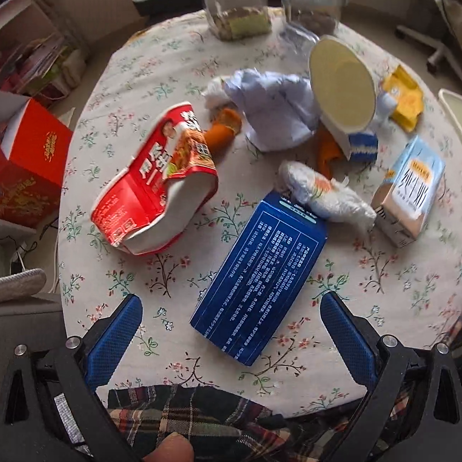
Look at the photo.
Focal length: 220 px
The blue carton is approximately six centimetres in width.
Along the camera's viewing axis, the blue carton is fifteen centimetres out.
